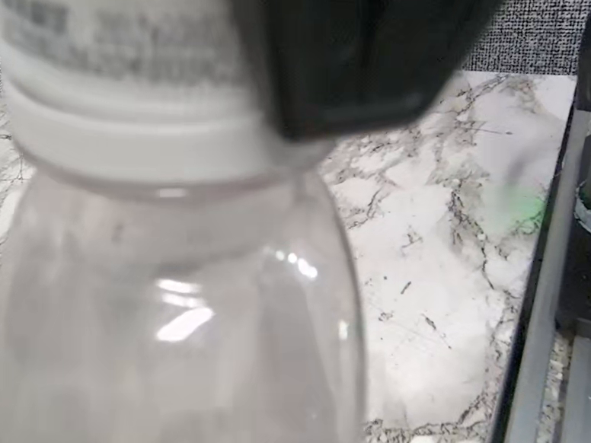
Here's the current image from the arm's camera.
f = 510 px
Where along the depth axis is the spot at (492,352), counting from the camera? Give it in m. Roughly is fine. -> 0.30 metres
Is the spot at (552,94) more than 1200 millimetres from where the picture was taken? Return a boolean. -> false
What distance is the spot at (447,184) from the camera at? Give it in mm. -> 424 millimetres
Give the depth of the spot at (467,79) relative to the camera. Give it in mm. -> 577 millimetres
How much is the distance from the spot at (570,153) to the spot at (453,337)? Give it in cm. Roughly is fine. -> 21 centimetres
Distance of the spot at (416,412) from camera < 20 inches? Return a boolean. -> true
